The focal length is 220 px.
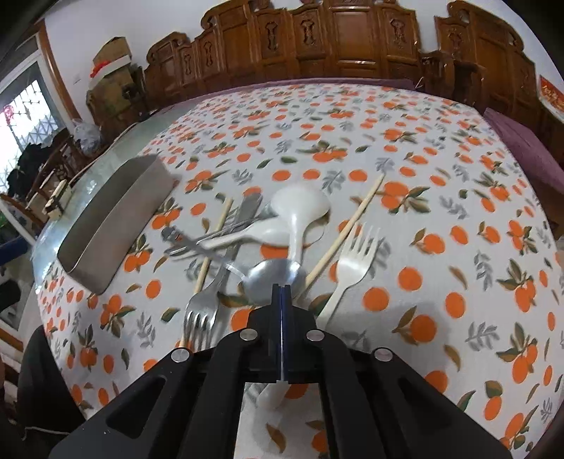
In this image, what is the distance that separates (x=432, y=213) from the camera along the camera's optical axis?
0.172m

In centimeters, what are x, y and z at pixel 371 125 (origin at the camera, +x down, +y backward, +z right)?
(-17.9, -29.0, 14.4)

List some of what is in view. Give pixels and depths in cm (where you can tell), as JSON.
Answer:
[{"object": "metal spoon", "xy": [273, 278]}, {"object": "white fork", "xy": [354, 261], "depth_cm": 16.2}, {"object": "metal fork", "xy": [200, 314], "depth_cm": 15.3}]

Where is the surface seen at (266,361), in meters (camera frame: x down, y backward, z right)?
(0.045, -0.071, -0.005)

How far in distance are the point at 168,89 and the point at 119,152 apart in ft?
4.111

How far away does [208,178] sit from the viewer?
28.0cm

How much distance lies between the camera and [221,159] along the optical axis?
30.3 centimetres

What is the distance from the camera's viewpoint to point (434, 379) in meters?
0.095

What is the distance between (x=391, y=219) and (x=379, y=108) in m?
0.285

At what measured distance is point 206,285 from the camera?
179 millimetres

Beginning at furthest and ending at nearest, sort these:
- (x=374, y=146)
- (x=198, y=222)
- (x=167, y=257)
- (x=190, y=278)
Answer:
(x=374, y=146) > (x=198, y=222) > (x=167, y=257) > (x=190, y=278)

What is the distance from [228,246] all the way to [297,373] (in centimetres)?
14.8

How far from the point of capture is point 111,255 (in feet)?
0.674

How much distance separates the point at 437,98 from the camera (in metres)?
0.354

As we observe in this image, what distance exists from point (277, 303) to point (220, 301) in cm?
8.2

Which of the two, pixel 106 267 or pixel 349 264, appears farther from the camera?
pixel 106 267

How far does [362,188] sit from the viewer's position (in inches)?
8.22

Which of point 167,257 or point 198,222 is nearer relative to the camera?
point 167,257
